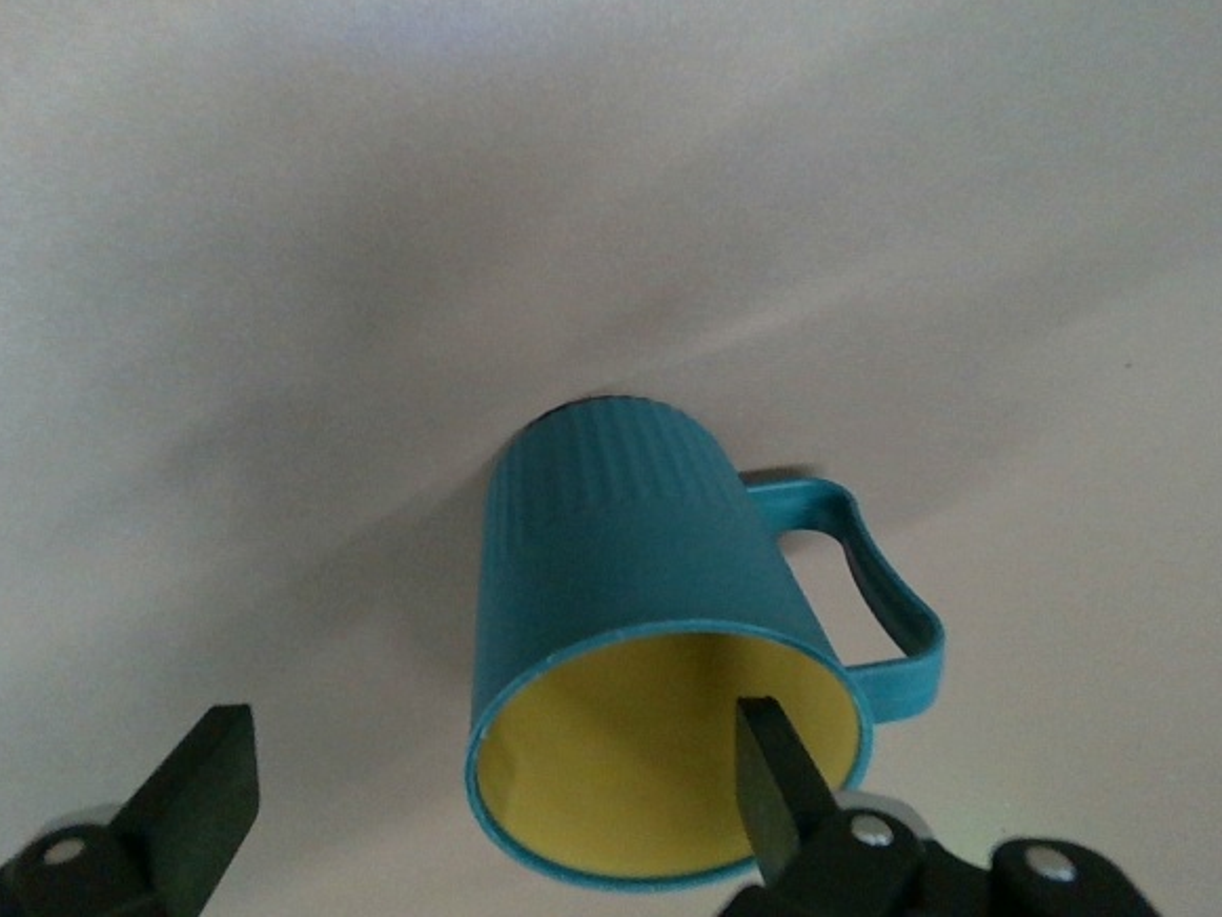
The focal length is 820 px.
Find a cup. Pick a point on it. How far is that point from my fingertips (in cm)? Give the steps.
Where the fingertips would meet: at (500, 711), depth ≈ 16.4 cm
Cup: at (644, 602), depth ≈ 15.5 cm
Forward = object depth − fingertip depth = 15.5 − 16.4 = -0.9 cm
Right of the fingertips ≈ 2.8 cm
Down from the fingertips ≈ -2.4 cm
Straight-line distance = √(forward² + right² + down²) = √((-0.9)² + 2.8² + (-2.4)²) = 3.8 cm
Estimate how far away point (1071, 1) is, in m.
0.20
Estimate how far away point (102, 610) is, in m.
0.26
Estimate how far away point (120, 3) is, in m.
0.18
